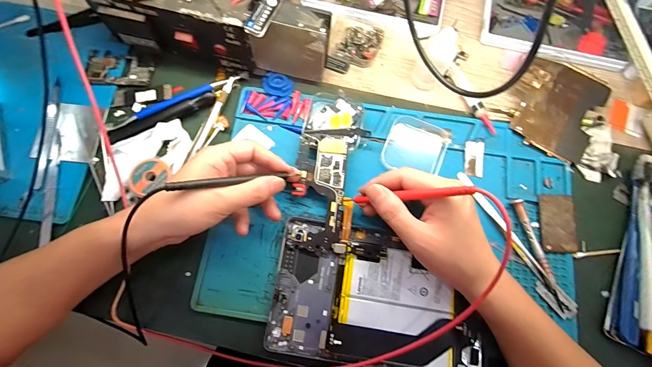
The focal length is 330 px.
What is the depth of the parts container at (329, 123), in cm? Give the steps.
Edge pixels: (302, 131), (362, 131)
Physical size ~ 6.7 cm
Size in the image = 362 - 302 = 60 px
Depth = focal length * physical size / size in the image = 330 * 6.7 / 60 = 36.9 cm
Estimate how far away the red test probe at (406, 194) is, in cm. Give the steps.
Edge pixels: (351, 199), (477, 190)
Physical size ~ 11.2 cm
Size in the image = sqrt((477 - 351)**2 + (199 - 190)**2) = 126 px
Depth = focal length * physical size / size in the image = 330 * 11.2 / 126 = 29.3 cm
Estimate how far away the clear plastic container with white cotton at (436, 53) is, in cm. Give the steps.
Edge pixels: (450, 26), (417, 88)
Physical size ~ 7.8 cm
Size in the image = sqrt((450 - 417)**2 + (88 - 26)**2) = 70 px
Depth = focal length * physical size / size in the image = 330 * 7.8 / 70 = 36.8 cm
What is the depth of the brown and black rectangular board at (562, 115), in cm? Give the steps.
Edge pixels: (529, 70), (605, 105)
Physical size ~ 9.8 cm
Size in the image = sqrt((605 - 529)**2 + (105 - 70)**2) = 84 px
Depth = focal length * physical size / size in the image = 330 * 9.8 / 84 = 38.5 cm
